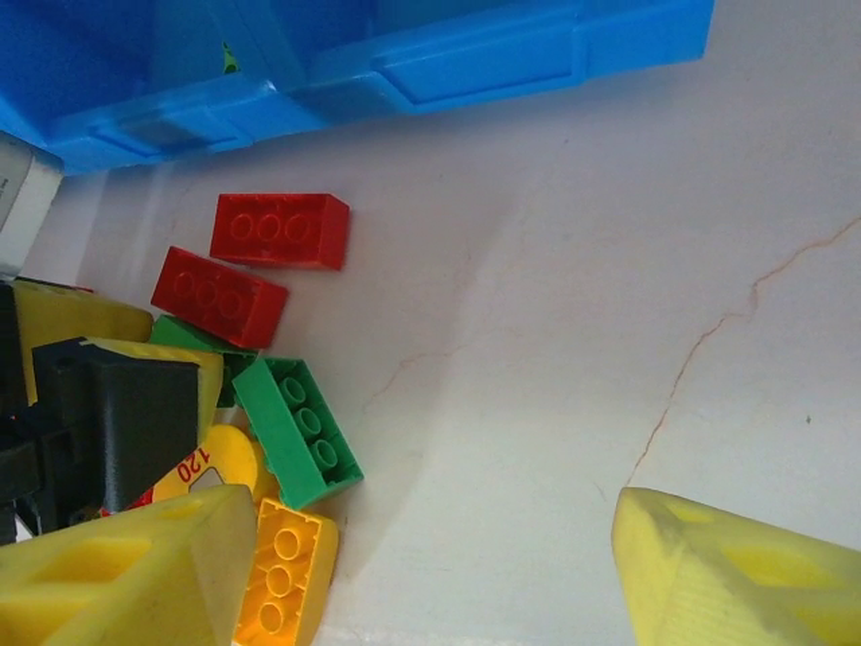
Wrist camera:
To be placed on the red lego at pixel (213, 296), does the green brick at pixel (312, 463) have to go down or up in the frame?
Up.
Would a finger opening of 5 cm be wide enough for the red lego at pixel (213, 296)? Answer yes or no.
Yes.
